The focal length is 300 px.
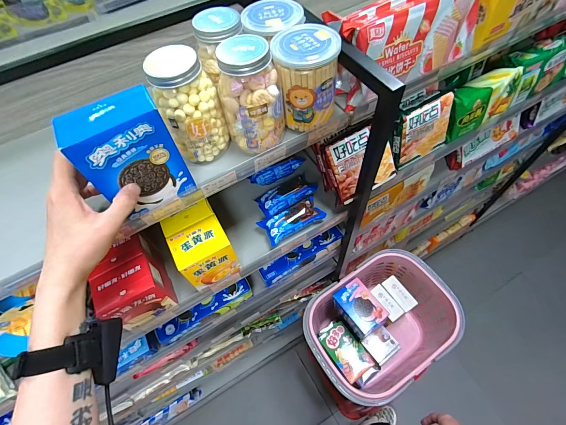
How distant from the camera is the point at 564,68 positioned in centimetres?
67.0

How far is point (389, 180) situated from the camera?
58.9 cm

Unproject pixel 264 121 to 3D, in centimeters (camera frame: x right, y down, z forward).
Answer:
(-2.4, -12.0, 39.8)

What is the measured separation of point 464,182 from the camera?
3.199 feet

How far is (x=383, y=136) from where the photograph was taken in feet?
1.35

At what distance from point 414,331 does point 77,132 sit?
1103 mm

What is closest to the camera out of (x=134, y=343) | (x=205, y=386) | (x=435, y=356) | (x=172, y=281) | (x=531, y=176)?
(x=172, y=281)

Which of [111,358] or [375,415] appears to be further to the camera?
[375,415]

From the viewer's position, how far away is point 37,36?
22.56 inches

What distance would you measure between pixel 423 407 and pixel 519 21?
1632mm

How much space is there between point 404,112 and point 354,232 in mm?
256

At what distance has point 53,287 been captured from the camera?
0.30 meters

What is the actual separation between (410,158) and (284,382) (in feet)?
4.07

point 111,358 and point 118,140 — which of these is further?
point 111,358

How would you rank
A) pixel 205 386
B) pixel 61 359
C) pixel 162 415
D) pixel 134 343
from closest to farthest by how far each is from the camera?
pixel 61 359
pixel 134 343
pixel 162 415
pixel 205 386

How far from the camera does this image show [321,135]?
18.31 inches

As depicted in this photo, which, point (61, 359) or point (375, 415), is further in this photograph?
point (375, 415)

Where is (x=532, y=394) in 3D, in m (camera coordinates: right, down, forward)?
(1.167, 0.852, 1.418)

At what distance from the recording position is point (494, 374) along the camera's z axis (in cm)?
145.5

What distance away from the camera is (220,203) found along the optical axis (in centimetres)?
62.6

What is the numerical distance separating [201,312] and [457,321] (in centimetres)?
69.2

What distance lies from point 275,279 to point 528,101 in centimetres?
71.2

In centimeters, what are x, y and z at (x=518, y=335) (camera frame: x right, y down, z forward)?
(124.3, 65.0, 160.0)
